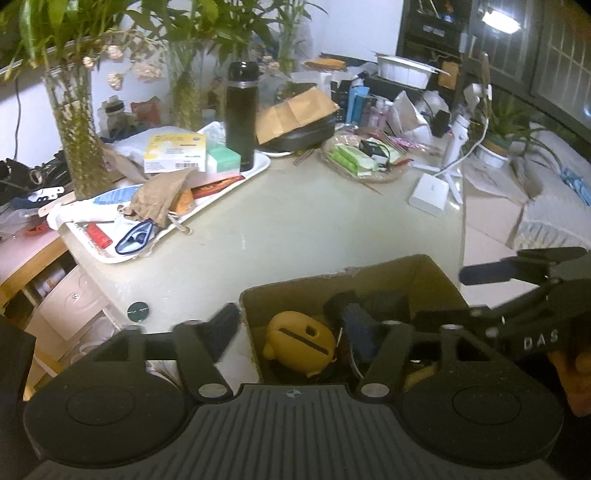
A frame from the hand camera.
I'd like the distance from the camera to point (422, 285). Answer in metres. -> 0.32 metres
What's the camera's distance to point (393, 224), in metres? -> 0.49 metres
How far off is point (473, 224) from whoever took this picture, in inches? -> 50 inches
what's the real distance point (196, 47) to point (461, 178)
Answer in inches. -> 31 inches
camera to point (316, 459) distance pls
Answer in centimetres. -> 4 centimetres
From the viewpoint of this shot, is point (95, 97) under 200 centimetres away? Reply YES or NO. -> YES
